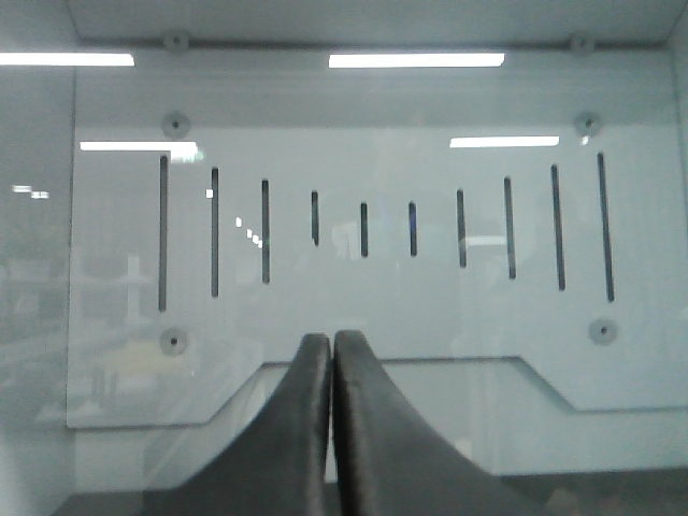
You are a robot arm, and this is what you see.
the slotted back panel seen at (x=366, y=226) camera range: 107 cm.
the point at (x=444, y=252) range from camera: 107 cm.
range to the point at (x=377, y=484): 6 cm.
the point at (x=620, y=33) depth (from camera): 112 cm.
camera distance difference the point at (x=212, y=220) vs the point at (x=287, y=471): 98 cm.
lens-to-point at (x=461, y=374) distance: 107 cm.
viewer distance to the point at (x=182, y=340): 102 cm.
